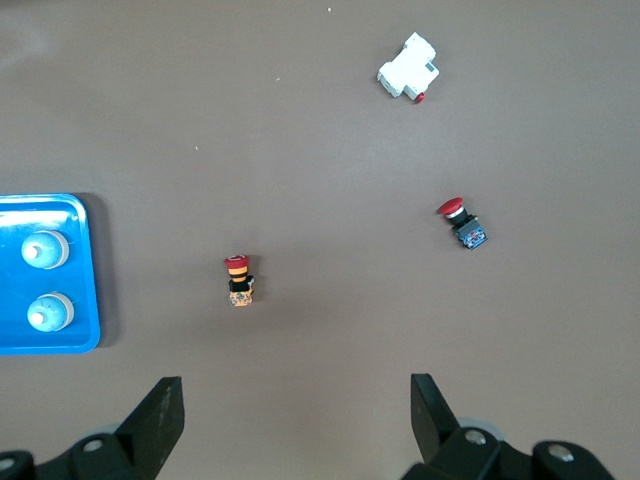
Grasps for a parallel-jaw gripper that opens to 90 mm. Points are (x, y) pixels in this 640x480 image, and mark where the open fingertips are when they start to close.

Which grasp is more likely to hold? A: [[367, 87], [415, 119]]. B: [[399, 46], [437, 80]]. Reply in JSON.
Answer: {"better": "B", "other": "slips"}

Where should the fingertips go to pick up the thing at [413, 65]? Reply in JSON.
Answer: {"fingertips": [[385, 58], [433, 90]]}

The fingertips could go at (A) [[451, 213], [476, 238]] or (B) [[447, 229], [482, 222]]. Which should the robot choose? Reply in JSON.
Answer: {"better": "B", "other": "too_narrow"}

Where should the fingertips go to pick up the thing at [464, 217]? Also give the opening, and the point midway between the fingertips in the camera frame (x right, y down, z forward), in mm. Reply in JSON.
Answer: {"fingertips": [[445, 233], [476, 212]], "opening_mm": 57, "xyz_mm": [218, -29, 605]}

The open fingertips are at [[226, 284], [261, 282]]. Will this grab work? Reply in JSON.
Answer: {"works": true}

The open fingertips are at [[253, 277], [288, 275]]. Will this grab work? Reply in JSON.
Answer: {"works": false, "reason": "finger_hits_object"}

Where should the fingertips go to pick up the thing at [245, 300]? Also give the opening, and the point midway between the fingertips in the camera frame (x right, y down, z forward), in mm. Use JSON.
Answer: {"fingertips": [[225, 280], [260, 276]], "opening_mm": 58, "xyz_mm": [-129, 60, 631]}

